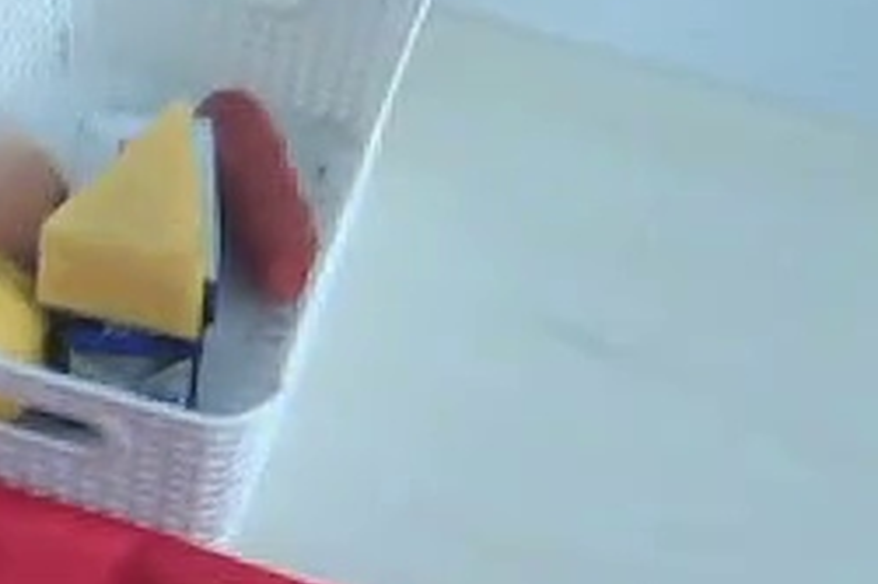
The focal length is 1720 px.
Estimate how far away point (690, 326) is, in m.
0.615
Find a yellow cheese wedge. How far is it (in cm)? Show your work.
Position in the image: (127, 243)
Edges: (50, 220), (215, 220)
Span in pixels = 215 - 50 = 165 px
True span ≈ 4.9 cm
Distance = focal length * true span / span in pixels = 1720 * 4.9 / 165 = 51.1 cm
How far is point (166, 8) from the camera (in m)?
0.636
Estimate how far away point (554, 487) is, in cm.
57.3
